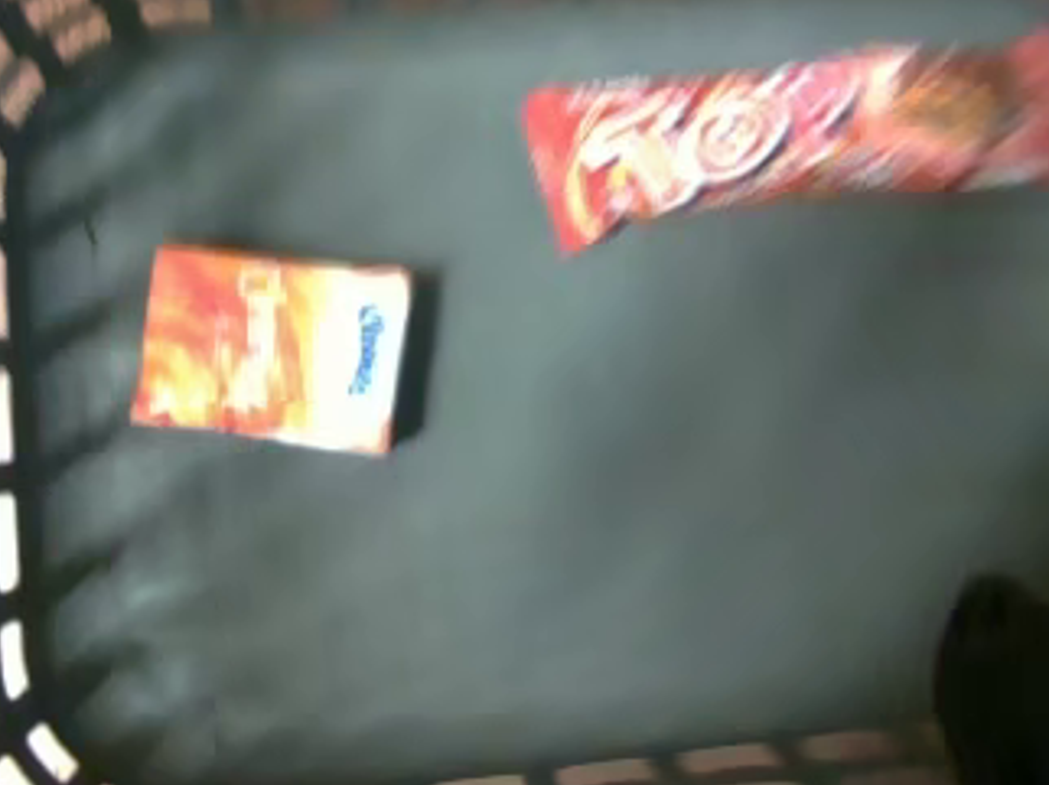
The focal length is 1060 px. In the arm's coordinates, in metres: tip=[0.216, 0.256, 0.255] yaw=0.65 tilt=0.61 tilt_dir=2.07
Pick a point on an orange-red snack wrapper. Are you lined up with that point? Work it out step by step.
Orange-red snack wrapper: pixel (890, 115)
Spot straight below the gripper: (348, 477)
Offset right in the image: about 0.169 m
Offset up in the image: about 0.115 m
Image right, in the arm's axes = (cos(yaw), sin(yaw)) = (cos(0.65), sin(0.65)) = (0.796, 0.605)
Image up, in the arm's axes = (-sin(yaw), cos(yaw)) = (-0.605, 0.796)
Move = offset right * image right + offset up * image up = 0.169 * (0.796, 0.605) + 0.115 * (-0.605, 0.796) = (0.065, 0.194) m
Target = tip + move = (0.216, 0.256) + (0.065, 0.194) = (0.281, 0.450) m
Distance to move = sqrt(0.065^2 + 0.194^2) = 0.205 m
Lined up (within 0.02 m)? 0.205 >= 0.02, so no
